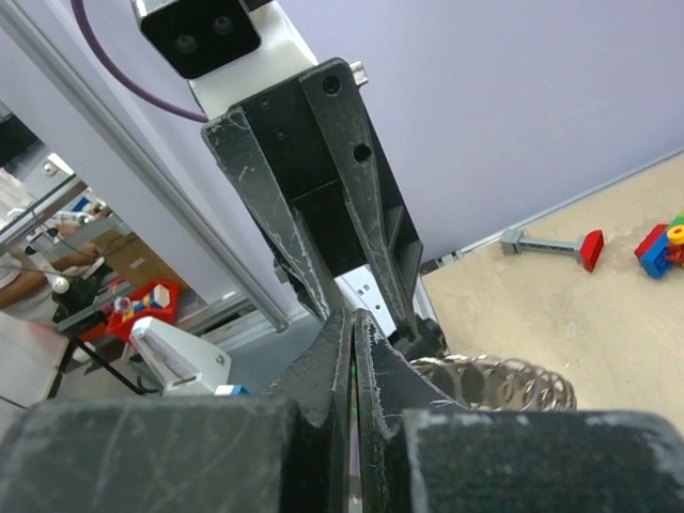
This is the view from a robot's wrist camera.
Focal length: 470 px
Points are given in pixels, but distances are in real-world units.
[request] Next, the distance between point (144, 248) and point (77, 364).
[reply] About 2.170 metres
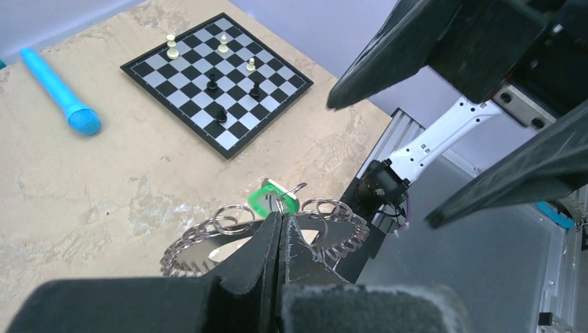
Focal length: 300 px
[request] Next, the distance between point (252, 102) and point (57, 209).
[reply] About 0.423 metres
